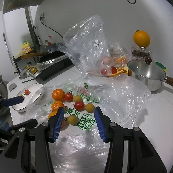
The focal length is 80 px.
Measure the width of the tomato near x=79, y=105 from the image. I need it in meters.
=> Best guess: 0.029 m.
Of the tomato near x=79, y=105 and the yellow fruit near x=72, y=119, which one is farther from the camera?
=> Farther: the tomato
